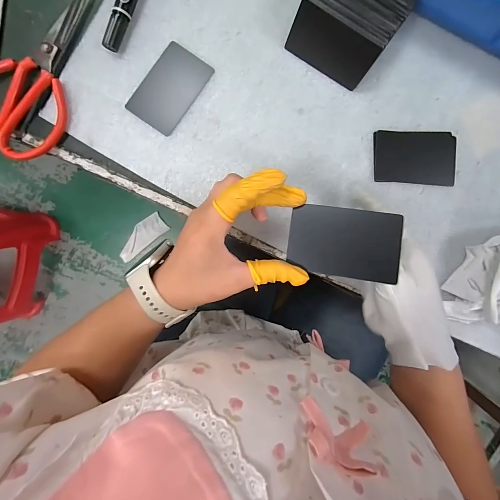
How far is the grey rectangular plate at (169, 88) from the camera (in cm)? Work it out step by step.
Edges: (193, 54), (145, 122)
Real size ≈ 8.5 cm
Size in pixels = √((193 − 145)² + (122 − 54)²) = 83 px
Focal length ≈ 290 px
Distance = focal length × real size ÷ size in pixels = 290 × 8.5 ÷ 83 = 29.7 cm
